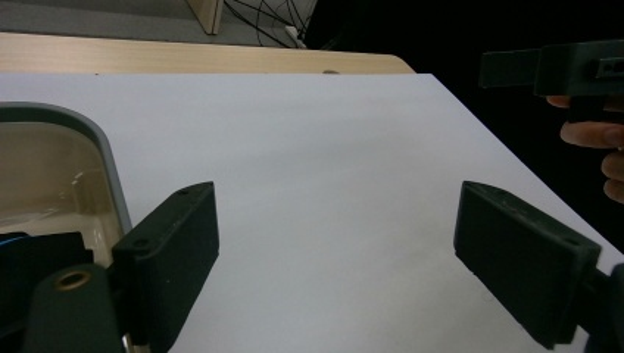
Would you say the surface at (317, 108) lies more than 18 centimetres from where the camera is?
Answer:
Yes
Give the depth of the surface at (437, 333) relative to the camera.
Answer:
The surface at (437, 333) lies at roughly 28.6 centimetres from the camera.
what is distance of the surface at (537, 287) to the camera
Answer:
Measured from the camera, the surface at (537, 287) is 6.4 centimetres away.
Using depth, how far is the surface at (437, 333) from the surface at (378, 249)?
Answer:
Between the surface at (437, 333) and the surface at (378, 249), the distance is 9.0 centimetres.
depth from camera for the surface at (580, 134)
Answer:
The surface at (580, 134) appears at a camera distance of 22.6 centimetres.
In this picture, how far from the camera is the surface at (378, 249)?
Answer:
The range from the camera to the surface at (378, 249) is 32.3 centimetres.
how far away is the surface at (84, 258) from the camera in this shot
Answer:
From the viewpoint of this photo, the surface at (84, 258) is 17.2 centimetres away.
